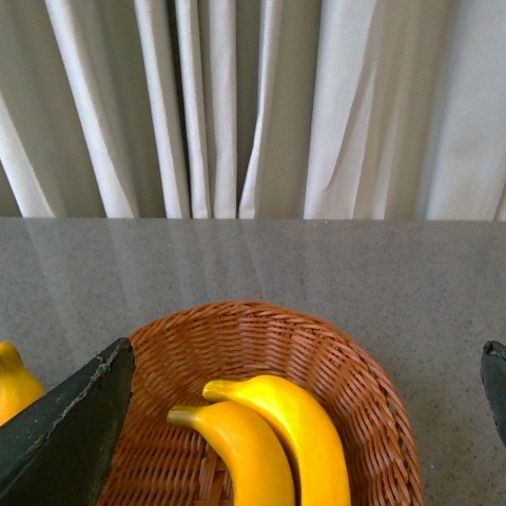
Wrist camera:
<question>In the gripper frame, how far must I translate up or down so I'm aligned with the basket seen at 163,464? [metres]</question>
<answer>0.219 metres down</answer>
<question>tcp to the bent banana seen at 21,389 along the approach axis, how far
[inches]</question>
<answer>5.3 inches</answer>
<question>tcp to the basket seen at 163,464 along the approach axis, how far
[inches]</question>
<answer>4.5 inches</answer>
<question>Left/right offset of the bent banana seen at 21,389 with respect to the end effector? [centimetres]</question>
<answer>19.0 centimetres to the left</answer>
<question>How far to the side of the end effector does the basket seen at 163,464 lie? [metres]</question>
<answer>0.090 metres to the left</answer>
